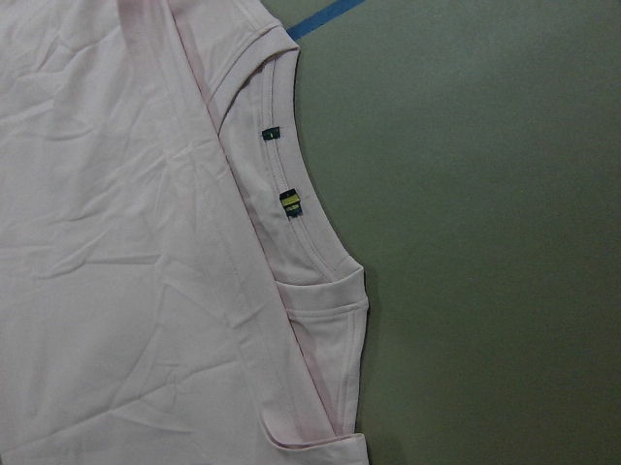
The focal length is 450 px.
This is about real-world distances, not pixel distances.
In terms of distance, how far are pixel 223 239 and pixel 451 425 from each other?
0.185 meters

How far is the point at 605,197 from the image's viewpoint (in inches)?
9.20

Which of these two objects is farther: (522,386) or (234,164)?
(234,164)

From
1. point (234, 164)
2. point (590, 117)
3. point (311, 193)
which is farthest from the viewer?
point (234, 164)

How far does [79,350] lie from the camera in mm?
357

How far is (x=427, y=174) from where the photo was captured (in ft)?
0.876

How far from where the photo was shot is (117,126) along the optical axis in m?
0.351

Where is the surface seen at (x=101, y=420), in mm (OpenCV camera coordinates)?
(-162, 147, 346)

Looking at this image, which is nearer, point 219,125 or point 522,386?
point 522,386

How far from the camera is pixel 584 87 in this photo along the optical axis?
0.239m

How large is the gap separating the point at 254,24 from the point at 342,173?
123 mm

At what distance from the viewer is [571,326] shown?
0.237 m

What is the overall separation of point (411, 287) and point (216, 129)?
0.174m

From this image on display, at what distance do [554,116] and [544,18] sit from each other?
0.056m

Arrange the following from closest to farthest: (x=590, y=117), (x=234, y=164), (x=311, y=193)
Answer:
1. (x=590, y=117)
2. (x=311, y=193)
3. (x=234, y=164)

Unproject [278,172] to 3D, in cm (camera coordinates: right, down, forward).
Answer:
(-2.2, -3.9, 30.1)

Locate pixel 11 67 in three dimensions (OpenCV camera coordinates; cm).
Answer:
(-26.9, -14.7, 39.9)

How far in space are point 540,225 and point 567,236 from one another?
14mm

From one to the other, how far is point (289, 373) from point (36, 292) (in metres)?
0.237

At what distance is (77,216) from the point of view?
0.362 m

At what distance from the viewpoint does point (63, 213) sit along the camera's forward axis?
36.7 cm

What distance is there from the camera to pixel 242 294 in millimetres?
303

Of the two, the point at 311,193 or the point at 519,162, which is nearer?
the point at 519,162
